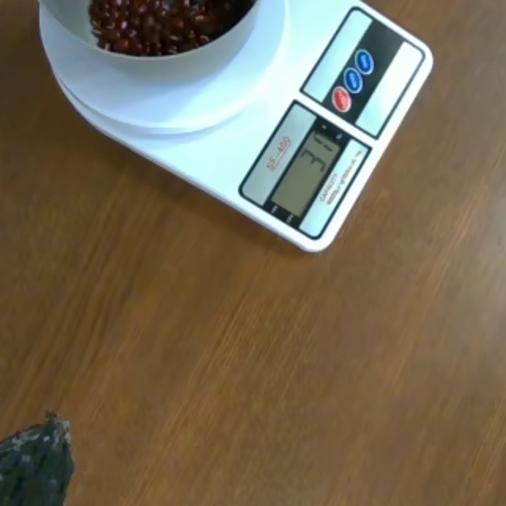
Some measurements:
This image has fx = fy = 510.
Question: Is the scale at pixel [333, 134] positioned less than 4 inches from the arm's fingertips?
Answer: no

